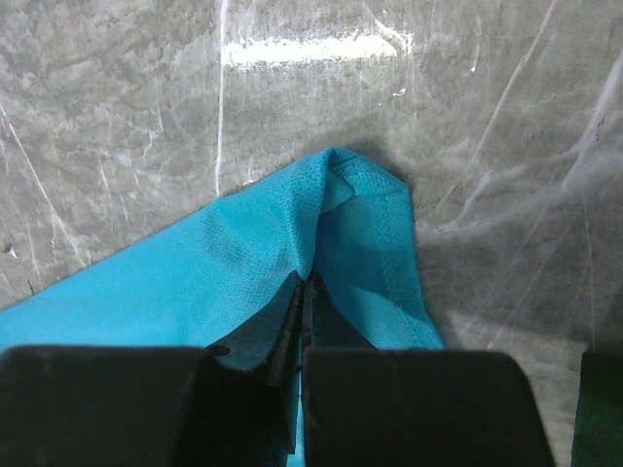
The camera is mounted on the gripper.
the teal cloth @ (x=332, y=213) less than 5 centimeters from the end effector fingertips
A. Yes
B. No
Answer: A.
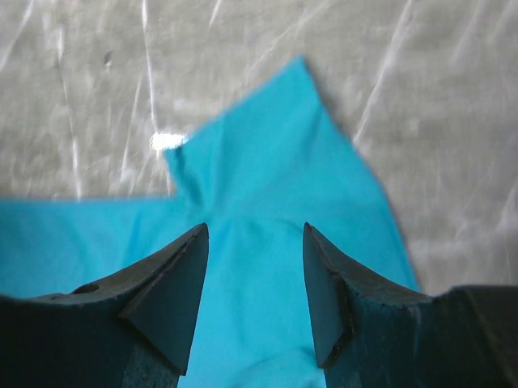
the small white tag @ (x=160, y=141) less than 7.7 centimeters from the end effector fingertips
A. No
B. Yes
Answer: A.
